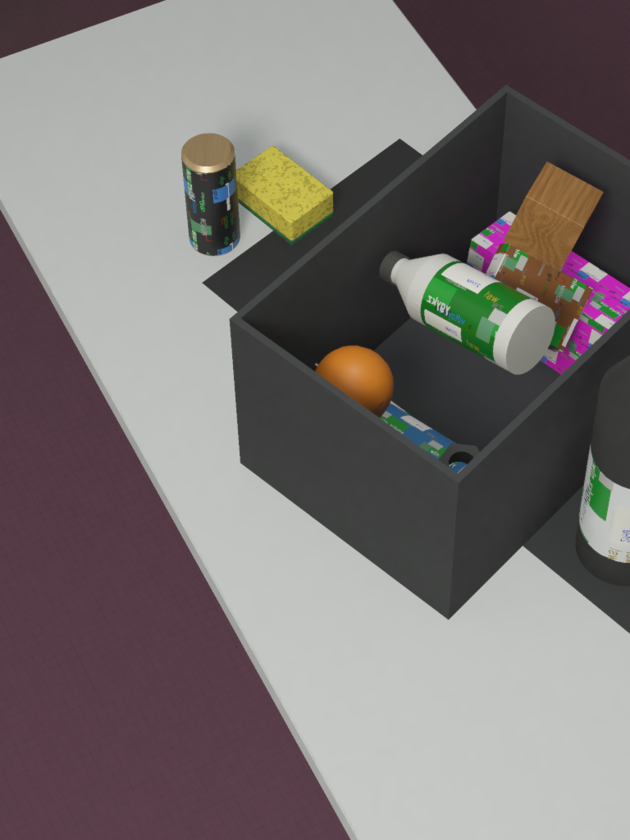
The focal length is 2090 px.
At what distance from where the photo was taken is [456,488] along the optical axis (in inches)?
67.92

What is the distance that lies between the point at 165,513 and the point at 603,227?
3.995ft

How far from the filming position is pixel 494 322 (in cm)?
184.9

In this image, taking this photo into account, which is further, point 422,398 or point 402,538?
point 422,398

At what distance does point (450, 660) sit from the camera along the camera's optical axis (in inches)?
73.68

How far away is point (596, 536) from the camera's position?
187.1 centimetres

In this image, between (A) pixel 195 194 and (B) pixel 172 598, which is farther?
(B) pixel 172 598

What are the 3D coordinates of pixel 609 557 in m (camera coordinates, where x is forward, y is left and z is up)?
(1.882, -0.265, -0.124)

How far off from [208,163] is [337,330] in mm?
217

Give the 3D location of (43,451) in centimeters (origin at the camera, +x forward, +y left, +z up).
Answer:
(313.9, 40.8, -4.7)

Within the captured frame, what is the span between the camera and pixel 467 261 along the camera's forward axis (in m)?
2.05

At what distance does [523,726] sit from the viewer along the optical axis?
1832 millimetres

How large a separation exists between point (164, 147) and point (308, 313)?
411 mm

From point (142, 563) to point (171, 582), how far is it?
0.179 feet

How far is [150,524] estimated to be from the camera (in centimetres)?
306.0

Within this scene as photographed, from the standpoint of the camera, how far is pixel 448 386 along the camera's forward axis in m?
2.05

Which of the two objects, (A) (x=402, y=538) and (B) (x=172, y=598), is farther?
(B) (x=172, y=598)
